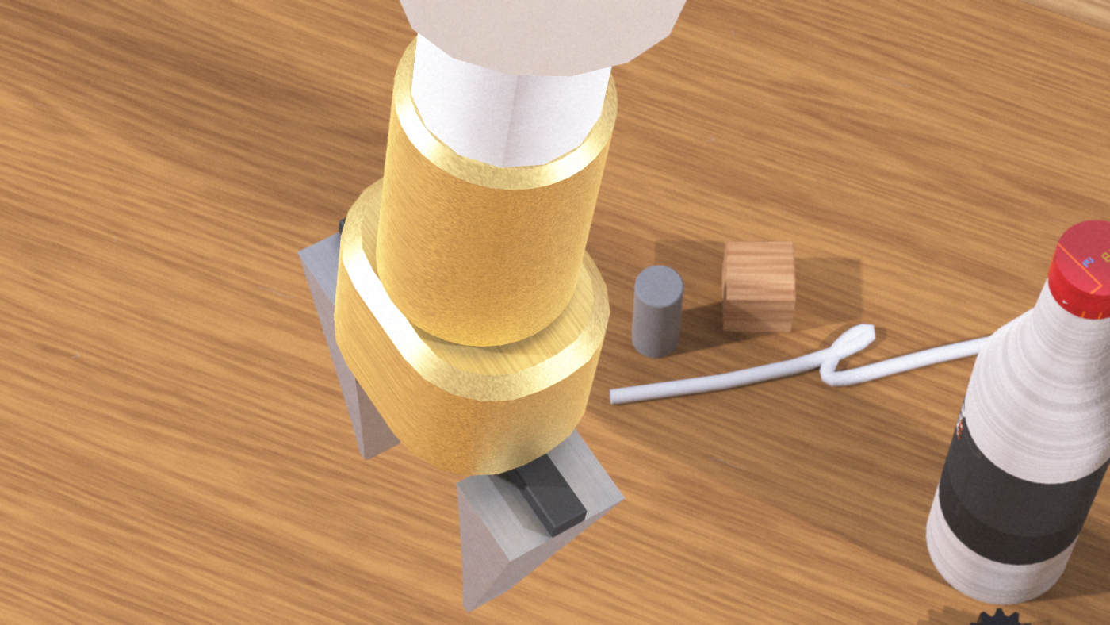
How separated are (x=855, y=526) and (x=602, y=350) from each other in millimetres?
134

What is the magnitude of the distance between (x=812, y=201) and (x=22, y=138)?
35.8 cm

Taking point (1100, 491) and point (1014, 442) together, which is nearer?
point (1014, 442)

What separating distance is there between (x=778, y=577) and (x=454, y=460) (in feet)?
1.614

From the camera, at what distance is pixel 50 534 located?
43.79 inches

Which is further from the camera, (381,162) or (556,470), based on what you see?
(381,162)

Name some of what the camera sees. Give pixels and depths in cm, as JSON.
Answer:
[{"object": "cylinder", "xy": [657, 311], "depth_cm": 111.8}]

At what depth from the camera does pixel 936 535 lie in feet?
3.584

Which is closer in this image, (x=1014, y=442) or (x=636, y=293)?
(x=1014, y=442)

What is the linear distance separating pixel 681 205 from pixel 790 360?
93 mm

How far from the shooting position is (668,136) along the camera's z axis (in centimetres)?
121.1

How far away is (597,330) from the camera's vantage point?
616 mm

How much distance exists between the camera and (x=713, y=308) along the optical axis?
1.167 m

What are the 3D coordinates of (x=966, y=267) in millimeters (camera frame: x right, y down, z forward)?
(182, -20, 1178)

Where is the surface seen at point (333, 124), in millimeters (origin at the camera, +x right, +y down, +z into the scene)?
(-101, -85, 1213)

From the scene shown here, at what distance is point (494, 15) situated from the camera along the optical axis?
1.607ft

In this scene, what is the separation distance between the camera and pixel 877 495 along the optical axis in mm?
1123

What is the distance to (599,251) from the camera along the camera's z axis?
1.181 m
